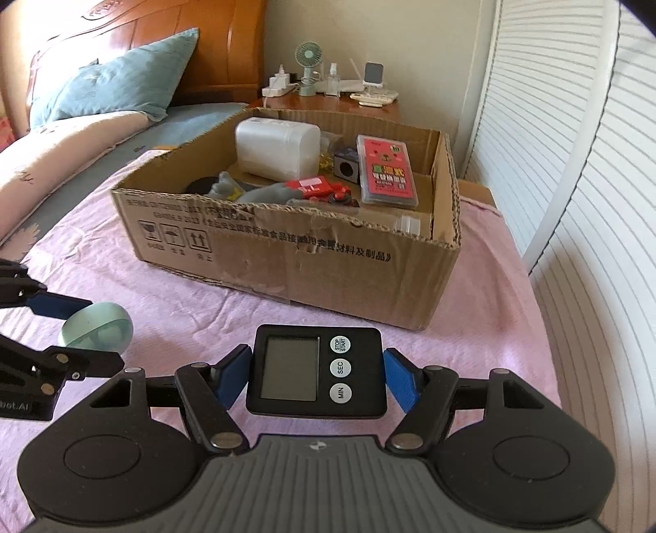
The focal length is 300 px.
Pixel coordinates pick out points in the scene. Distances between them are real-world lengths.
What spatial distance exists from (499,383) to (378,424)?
9.6 cm

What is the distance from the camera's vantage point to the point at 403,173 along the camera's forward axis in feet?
0.927

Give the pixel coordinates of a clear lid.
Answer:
(385, 172)

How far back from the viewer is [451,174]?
0.694 feet

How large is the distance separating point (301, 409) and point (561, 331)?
1.533 ft

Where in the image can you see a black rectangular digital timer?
(316, 371)

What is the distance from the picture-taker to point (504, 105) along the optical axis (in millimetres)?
702

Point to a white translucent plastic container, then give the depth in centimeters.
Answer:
[276,149], 28.0 centimeters

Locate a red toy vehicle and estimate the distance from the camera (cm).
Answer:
[316, 189], 23.9 cm

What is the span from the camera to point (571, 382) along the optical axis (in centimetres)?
31.2

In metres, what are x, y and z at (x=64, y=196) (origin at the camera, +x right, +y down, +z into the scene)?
(-0.582, -0.194, 0.502)

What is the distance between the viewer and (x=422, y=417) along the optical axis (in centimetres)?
6.6

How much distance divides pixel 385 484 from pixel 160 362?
177 millimetres

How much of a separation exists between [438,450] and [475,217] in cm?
31.1

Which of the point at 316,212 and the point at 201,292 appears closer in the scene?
the point at 316,212

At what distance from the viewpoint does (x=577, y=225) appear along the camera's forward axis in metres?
0.353

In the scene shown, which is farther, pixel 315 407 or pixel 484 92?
pixel 484 92

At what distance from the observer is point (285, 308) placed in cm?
21.3

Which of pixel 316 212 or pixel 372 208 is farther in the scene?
pixel 372 208

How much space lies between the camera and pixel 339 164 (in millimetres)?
310

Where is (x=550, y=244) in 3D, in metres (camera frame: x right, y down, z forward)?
(0.419, -0.066, 0.432)
